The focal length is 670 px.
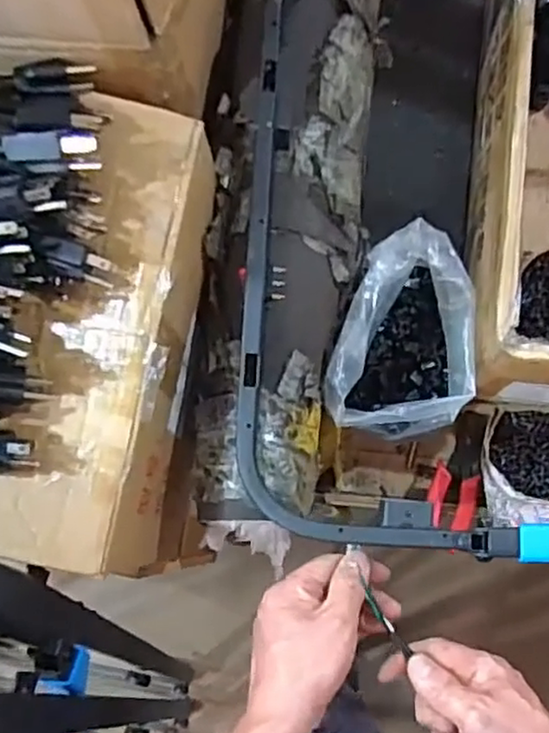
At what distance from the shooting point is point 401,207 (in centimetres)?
80.0

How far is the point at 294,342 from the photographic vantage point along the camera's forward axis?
1.924 feet

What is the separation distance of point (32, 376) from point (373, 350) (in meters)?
0.323

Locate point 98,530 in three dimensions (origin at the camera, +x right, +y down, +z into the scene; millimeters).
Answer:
(-119, 115, 468)

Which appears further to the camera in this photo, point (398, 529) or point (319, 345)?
point (319, 345)

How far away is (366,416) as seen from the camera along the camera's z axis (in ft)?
1.999

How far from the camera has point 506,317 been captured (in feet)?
1.877

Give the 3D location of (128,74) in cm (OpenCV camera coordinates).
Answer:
(-10.2, -20.6, 55.7)

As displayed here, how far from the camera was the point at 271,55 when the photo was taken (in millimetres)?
589

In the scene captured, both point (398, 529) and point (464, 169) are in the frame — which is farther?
point (464, 169)

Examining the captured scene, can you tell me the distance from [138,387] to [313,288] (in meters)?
0.185

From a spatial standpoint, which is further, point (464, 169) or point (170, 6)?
point (464, 169)

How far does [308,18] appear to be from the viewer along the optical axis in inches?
24.64

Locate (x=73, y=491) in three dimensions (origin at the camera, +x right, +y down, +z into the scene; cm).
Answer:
(-13.6, 9.0, 47.6)

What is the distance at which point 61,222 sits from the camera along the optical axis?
1.609ft

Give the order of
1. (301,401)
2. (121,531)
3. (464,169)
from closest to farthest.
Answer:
(121,531)
(301,401)
(464,169)

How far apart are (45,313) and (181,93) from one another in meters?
0.214

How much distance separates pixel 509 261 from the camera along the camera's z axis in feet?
1.921

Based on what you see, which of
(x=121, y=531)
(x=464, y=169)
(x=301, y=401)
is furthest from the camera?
(x=464, y=169)

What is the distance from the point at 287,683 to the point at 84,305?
0.303 meters

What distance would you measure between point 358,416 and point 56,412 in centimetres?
25.6

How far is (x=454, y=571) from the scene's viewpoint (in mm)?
1271

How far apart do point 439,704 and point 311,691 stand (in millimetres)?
105
